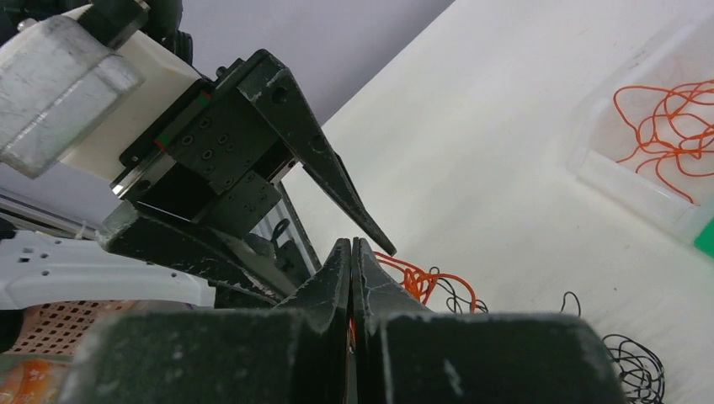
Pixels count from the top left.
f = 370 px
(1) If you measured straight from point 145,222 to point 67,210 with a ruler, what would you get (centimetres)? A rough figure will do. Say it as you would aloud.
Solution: Sixty-two centimetres.
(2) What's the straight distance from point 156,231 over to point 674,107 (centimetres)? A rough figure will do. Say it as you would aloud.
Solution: Forty-six centimetres.
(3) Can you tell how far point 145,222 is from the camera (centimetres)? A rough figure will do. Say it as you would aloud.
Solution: Fifteen centimetres.
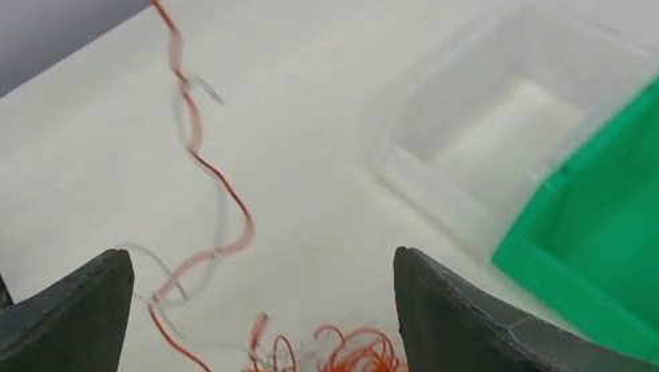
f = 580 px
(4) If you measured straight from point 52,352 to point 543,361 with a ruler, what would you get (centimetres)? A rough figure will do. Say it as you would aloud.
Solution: Seven centimetres.
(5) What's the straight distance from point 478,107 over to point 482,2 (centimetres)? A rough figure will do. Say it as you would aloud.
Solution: Fourteen centimetres.
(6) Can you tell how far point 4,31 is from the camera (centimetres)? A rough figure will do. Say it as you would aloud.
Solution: Sixty centimetres.
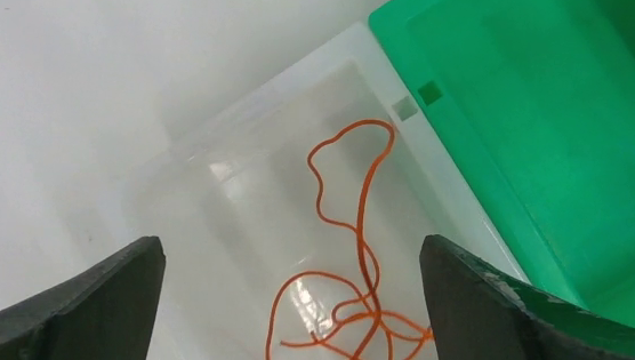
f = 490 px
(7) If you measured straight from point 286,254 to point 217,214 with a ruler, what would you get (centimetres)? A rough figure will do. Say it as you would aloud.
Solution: Four centimetres.
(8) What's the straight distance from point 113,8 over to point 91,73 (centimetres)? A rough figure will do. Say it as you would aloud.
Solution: Four centimetres.
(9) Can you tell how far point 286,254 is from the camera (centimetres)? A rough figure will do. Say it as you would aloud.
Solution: Twenty-five centimetres.
